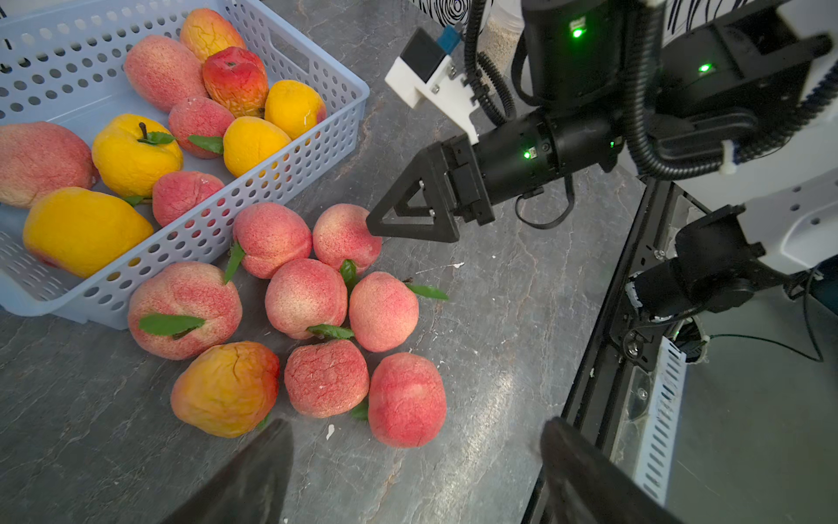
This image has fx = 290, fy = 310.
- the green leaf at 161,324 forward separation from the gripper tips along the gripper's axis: 97 millimetres.
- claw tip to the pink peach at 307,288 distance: 177 millimetres.
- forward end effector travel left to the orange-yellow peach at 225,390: 86 millimetres.
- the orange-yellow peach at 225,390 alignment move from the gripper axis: Left by 136 millimetres, then down by 81 millimetres.
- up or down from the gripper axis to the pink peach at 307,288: Down.
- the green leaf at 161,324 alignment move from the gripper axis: Left by 171 millimetres, then down by 35 millimetres.
